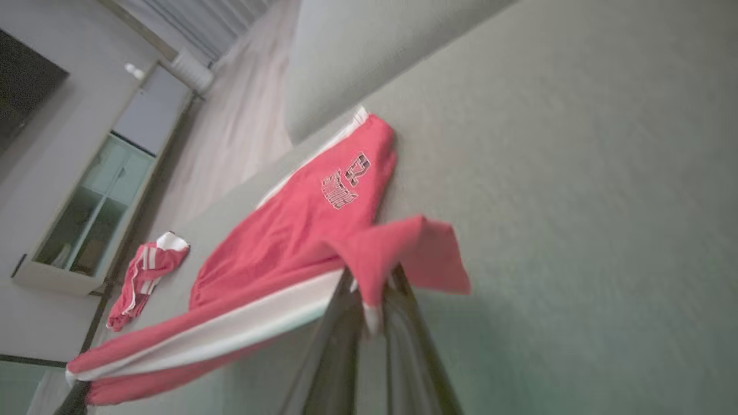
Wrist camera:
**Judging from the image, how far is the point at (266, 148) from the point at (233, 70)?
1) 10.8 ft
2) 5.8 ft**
2) 5.8 ft

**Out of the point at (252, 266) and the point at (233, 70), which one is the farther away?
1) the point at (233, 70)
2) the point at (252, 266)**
1) the point at (233, 70)

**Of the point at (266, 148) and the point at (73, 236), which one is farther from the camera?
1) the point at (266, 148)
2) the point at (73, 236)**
2) the point at (73, 236)

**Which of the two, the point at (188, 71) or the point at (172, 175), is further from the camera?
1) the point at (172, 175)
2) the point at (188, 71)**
2) the point at (188, 71)

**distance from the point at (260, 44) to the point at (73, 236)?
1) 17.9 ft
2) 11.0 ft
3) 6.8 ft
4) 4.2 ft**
3) 6.8 ft

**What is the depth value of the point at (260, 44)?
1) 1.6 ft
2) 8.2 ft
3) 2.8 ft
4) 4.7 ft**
2) 8.2 ft

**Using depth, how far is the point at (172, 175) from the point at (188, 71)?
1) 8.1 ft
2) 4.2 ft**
2) 4.2 ft

